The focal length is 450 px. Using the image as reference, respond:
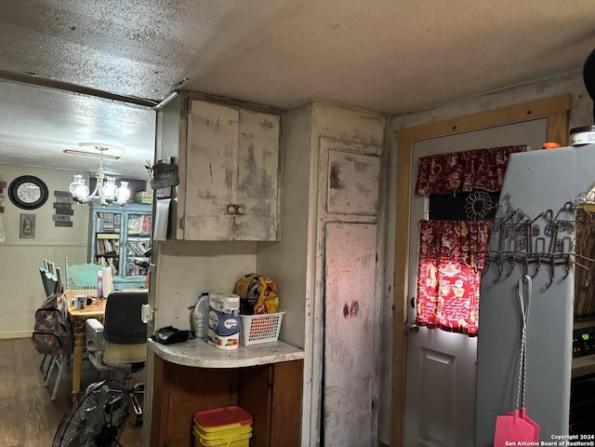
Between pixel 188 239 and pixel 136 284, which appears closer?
pixel 188 239

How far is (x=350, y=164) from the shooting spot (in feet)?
8.76

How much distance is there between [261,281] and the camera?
2.68m

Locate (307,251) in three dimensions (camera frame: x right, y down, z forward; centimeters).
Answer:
(5, 16, 253)

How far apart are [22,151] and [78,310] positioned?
1.98m

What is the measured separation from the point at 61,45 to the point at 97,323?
2712 millimetres

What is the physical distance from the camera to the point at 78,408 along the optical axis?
6.40 ft

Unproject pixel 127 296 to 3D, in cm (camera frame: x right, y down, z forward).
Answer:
(-132, 57, 351)

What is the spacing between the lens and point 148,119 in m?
3.16

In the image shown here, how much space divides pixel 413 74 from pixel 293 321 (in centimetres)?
148

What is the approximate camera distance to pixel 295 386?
2.50 meters

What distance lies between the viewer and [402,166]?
8.97ft

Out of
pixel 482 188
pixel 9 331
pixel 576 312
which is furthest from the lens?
pixel 9 331

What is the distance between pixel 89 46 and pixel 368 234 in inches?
69.2

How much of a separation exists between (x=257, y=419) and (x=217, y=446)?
0.27 metres

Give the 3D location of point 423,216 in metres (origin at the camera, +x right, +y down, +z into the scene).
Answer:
(0.73, -0.04, 2.62)

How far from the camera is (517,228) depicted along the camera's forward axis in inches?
60.6

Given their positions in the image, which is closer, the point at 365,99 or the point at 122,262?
the point at 365,99

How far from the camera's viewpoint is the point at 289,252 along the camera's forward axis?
2.67 m

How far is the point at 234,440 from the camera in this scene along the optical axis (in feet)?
8.27

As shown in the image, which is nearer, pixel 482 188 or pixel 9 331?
pixel 482 188

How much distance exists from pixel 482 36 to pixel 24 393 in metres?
4.41

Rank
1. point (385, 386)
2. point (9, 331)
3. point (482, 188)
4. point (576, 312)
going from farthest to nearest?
point (9, 331) → point (385, 386) → point (482, 188) → point (576, 312)
